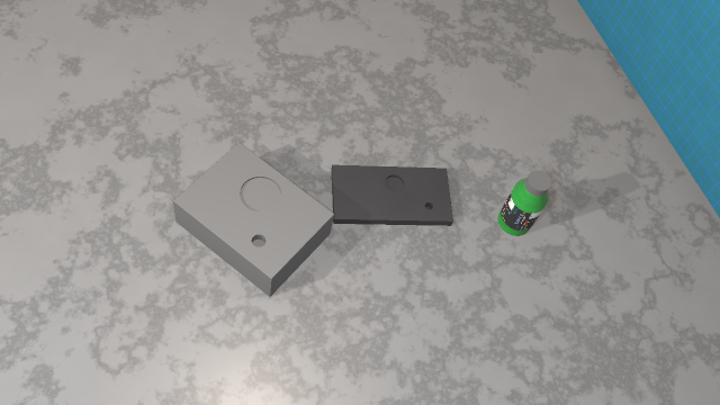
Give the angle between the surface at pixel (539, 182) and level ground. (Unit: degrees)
1 degree

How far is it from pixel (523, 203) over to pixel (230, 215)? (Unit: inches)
14.3 in

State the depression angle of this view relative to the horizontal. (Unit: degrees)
58 degrees

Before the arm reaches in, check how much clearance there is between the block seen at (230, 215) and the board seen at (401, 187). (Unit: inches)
0.6 in

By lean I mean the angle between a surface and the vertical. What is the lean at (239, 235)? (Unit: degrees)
90 degrees

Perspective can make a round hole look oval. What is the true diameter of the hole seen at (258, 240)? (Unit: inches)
0.7 in

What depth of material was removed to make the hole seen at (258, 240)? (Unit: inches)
0.5 in

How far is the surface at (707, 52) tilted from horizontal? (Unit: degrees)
90 degrees

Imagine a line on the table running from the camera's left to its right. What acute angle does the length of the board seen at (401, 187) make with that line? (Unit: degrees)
3 degrees

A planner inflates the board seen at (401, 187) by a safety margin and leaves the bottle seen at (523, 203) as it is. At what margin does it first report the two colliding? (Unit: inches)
2.6 in

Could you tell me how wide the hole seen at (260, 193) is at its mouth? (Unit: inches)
2.0 in

